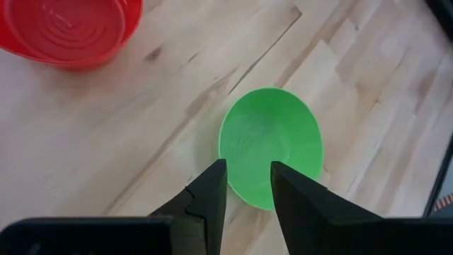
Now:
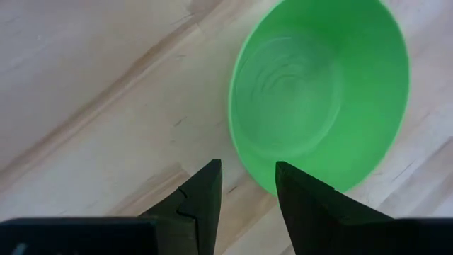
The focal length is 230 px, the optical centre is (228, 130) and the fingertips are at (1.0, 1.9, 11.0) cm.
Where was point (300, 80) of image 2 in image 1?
[260, 140]
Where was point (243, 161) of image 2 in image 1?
[235, 193]
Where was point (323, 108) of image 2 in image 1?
[280, 154]
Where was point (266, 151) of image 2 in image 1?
[251, 185]
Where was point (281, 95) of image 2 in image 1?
[251, 151]
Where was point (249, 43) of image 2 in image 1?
[225, 121]
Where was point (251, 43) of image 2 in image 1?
[226, 120]
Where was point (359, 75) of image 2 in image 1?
[292, 131]
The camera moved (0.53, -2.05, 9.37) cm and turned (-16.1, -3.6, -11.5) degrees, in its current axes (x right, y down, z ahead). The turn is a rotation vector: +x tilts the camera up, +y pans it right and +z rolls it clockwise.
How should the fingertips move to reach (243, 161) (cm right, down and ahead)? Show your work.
Same point in image 1: (235, 193)
Lens distortion: small
Without the rotation = (235, 193) rotated by (16.1, 3.6, 11.5) degrees = (243, 129)
Shift in y = 129 - 161 = -32 px
Pixels from centre = 129 - 130 = -1 px
Depth = (focal length * move down - pixels from centre * move ahead) / shift = (230 * (-2.05) - (-1) * 9.37) / (-32) = (-471.5 - (-9.37)) / (-32) = -462.13 / (-32) = 14.4 cm
Right of the camera = (x - centre x) * depth / focal length = (243 - 228) * 14.4 / 230 = 0.9 cm
Down from the camera = (y - centre y) * depth / focal length = (161 - 130) * 14.4 / 230 = 1.9 cm
Offset = (right, down, depth) - fingertips = (0.9, 1.9, 14.4) - (1.0, 1.9, 11.0) = (-0.1, 0.0, 3.4) cm
Would closing now pinch that exact spot? no
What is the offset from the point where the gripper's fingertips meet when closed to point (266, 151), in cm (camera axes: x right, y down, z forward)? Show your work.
Same point in image 1: (251, 185)
Lens distortion: small
Without the rotation = (251, 185) rotated by (16.1, 3.6, 11.5) degrees = (260, 125)
Shift in y = 125 - 151 = -26 px
Pixels from centre = 125 - 130 = -5 px
Depth = (focal length * move down - pixels from centre * move ahead) / shift = (230 * (-2.05) - (-5) * 9.37) / (-26) = (-471.5 - (-46.85)) / (-26) = -424.65 / (-26) = 16.3 cm
Right of the camera = (x - centre x) * depth / focal length = (266 - 228) * 16.3 / 230 = 2.7 cm
Down from the camera = (y - centre y) * depth / focal length = (151 - 130) * 16.3 / 230 = 1.5 cm
Offset = (right, down, depth) - fingertips = (2.7, 1.5, 16.3) - (1.0, 1.9, 11.0) = (1.7, -0.4, 5.3) cm
Would closing now pinch that exact spot? no
